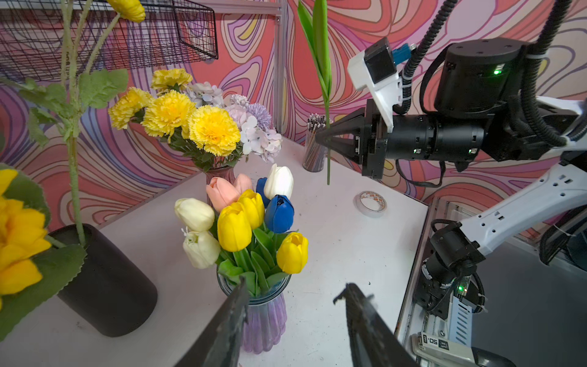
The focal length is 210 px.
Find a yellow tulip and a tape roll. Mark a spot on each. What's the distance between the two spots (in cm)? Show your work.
Yellow tulip: at (235, 232), depth ≈ 19.7 cm
Tape roll: at (370, 203), depth ≈ 67.4 cm
Offset in the image plane ≈ 30.5 cm
Depth offset = 67.4 - 19.7 = 47.7 cm
Total distance = √(offset in the image plane² + depth offset²) = √(30.5² + 47.7²) = 56.6 cm
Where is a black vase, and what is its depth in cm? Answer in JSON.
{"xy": [111, 293], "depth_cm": 32.3}
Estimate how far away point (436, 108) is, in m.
0.248
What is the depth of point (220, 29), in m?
0.634
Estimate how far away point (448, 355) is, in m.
0.368
